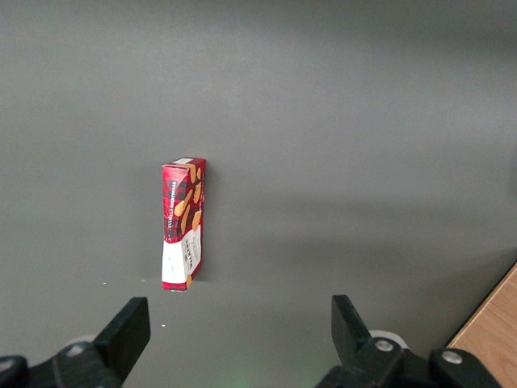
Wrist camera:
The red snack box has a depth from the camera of 443 millimeters.
